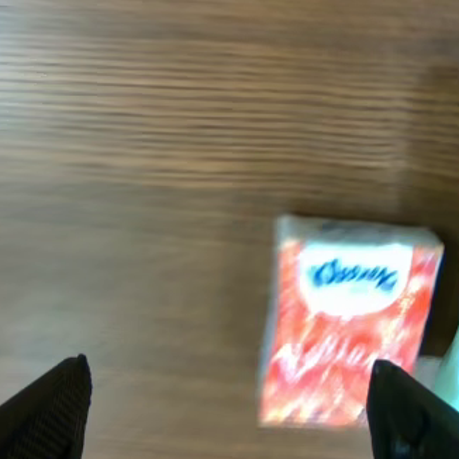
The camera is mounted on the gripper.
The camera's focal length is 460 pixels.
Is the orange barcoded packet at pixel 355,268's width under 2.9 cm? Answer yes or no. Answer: No
